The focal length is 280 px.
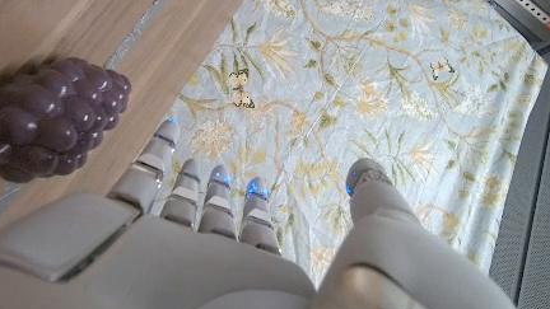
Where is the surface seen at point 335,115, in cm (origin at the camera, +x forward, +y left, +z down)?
(66.0, -13.2, -8.0)

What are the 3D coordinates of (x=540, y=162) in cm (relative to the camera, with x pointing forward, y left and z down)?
(151.7, -128.1, 4.0)

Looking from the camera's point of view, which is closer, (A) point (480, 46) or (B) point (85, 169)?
(B) point (85, 169)

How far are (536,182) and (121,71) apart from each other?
1.837 metres

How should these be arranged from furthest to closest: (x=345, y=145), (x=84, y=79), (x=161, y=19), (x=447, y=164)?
(x=447, y=164) > (x=345, y=145) > (x=161, y=19) > (x=84, y=79)

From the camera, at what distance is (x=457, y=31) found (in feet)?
2.852

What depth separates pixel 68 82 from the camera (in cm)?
16.6

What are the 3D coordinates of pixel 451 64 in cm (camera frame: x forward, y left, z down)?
(83.0, -47.1, -22.3)

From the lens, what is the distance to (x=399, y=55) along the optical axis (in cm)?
76.8

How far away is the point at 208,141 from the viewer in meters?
0.540

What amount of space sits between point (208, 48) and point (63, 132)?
0.450 m

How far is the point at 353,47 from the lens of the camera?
71.9 cm

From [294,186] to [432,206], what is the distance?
348 mm

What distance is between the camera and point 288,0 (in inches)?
26.77

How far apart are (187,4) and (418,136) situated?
0.603m

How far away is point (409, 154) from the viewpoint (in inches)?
27.95

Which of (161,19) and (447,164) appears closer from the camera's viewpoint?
(161,19)

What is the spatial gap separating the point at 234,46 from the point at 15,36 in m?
0.478

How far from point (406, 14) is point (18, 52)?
2.845ft

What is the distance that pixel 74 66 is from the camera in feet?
0.581

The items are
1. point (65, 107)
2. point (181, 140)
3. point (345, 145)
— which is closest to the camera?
point (65, 107)

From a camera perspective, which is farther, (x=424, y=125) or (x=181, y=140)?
(x=424, y=125)

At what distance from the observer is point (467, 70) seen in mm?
848
